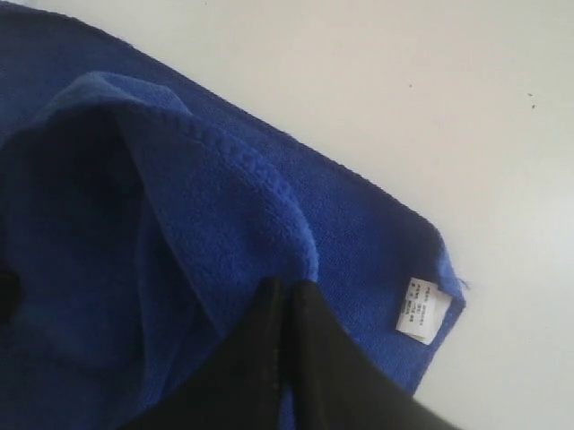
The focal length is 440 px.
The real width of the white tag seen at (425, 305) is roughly 1.9 cm.
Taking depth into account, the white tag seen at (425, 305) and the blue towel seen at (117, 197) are 14.7 cm apart.
